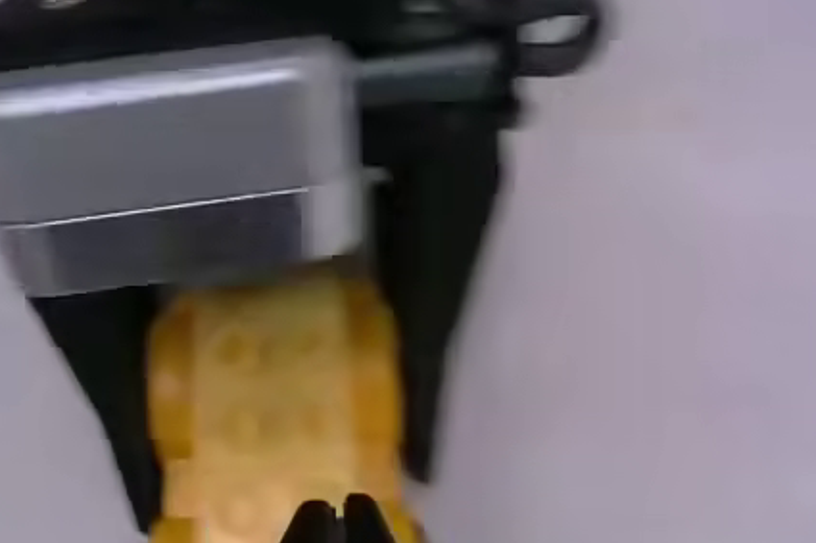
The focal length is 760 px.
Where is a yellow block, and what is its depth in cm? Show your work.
Location: (275, 388)
Endpoints: (164, 496), (399, 466)
Span in the image = √((399 - 164)² + (496 - 466)²) = 237 px
Actual span ≈ 4.9 cm
Distance = focal length · actual span / span in the image = 760 · 4.9 / 237 = 15.7 cm
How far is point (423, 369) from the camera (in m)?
0.17
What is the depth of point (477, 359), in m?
0.20
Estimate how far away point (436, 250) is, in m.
0.15
